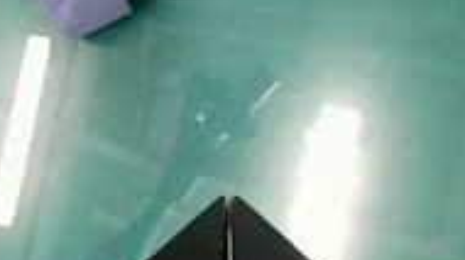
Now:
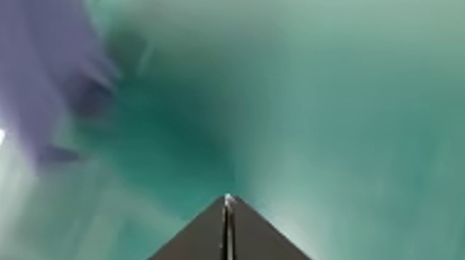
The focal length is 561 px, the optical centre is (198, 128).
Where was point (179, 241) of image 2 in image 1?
on the gripper
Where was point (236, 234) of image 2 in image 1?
on the gripper
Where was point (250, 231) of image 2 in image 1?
on the gripper
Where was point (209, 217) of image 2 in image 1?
on the gripper
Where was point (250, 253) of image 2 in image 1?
on the gripper
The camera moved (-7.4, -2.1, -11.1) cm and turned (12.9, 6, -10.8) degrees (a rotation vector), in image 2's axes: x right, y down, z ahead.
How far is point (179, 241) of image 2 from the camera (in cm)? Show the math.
Match in image 1: it moves with the camera, so can't triangulate
Depth ≈ 13.4 cm
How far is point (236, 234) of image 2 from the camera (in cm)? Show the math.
Match in image 1: it moves with the camera, so can't triangulate
Depth ≈ 14.1 cm
